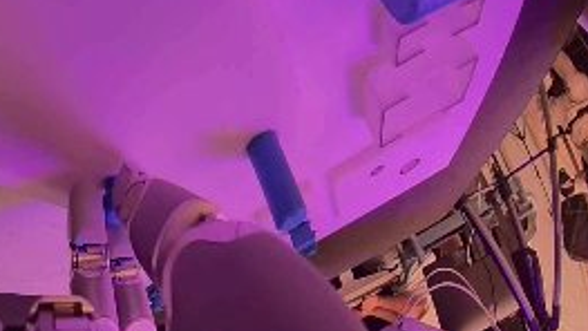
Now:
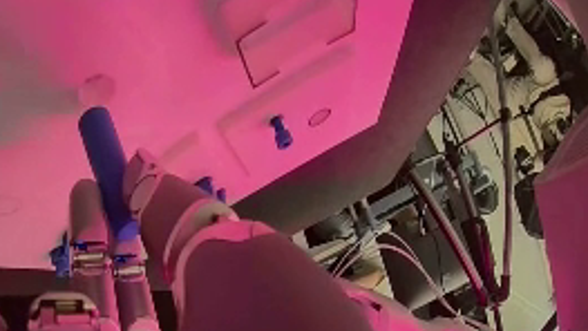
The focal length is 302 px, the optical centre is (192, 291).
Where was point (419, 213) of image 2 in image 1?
[464, 242]
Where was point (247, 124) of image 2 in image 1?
[354, 174]
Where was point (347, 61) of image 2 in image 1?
[441, 118]
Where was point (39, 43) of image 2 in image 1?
[218, 91]
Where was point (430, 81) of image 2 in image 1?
[495, 126]
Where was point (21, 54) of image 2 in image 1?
[198, 98]
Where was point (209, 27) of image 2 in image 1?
[352, 92]
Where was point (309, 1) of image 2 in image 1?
[439, 79]
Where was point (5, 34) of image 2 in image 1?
[192, 76]
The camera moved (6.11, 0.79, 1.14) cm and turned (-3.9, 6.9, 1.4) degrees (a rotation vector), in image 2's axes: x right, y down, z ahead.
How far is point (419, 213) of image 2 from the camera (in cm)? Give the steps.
In image 1: (464, 242)
Lens distortion: too large to triangulate
Depth by eye ≈ 122.3 cm
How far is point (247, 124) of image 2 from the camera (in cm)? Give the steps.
In image 1: (354, 174)
Lens distortion: too large to triangulate
Depth by eye ≈ 22.0 cm
